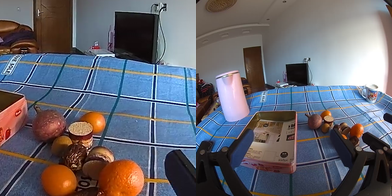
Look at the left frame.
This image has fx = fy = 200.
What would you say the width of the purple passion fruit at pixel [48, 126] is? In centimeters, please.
4.8cm
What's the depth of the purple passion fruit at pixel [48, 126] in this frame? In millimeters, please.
272mm
